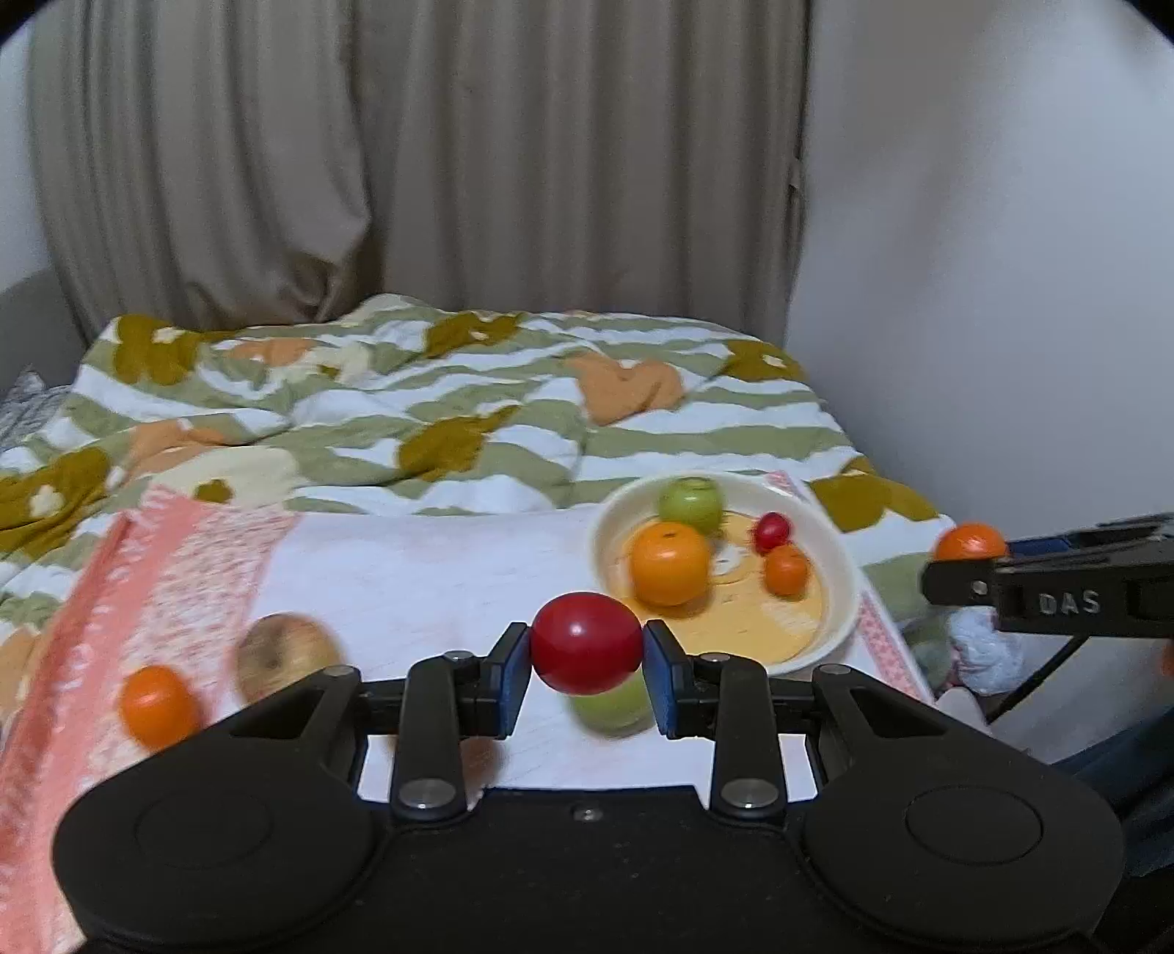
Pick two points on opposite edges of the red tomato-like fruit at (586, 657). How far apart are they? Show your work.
Physical span ~ 2.8 cm
Opposite edges: (586, 592), (586, 695)
Span in the image = 695 - 592 = 103 px
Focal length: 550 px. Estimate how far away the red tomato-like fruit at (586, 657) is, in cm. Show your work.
Distance from the camera = focal length * physical span / span in the image = 550 * 2.8 / 103 = 15.0 cm
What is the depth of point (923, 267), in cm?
80.3
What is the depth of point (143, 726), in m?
0.232
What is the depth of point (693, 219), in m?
1.332
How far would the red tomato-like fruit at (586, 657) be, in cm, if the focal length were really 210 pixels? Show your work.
Distance from the camera = focal length * physical span / span in the image = 210 * 2.8 / 103 = 5.7 cm
